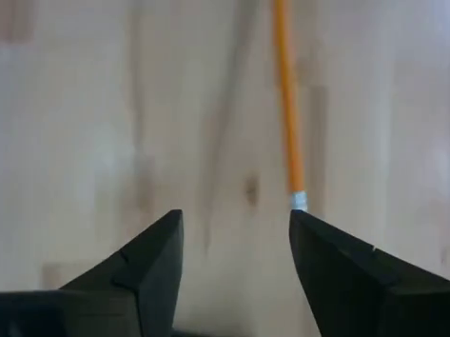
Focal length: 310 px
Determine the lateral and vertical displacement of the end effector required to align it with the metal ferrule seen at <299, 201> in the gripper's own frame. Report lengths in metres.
It's 0.044 metres to the right and 0.033 metres down in the gripper's frame.
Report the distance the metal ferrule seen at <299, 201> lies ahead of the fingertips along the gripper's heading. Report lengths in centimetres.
About 8.4 centimetres along the axis.
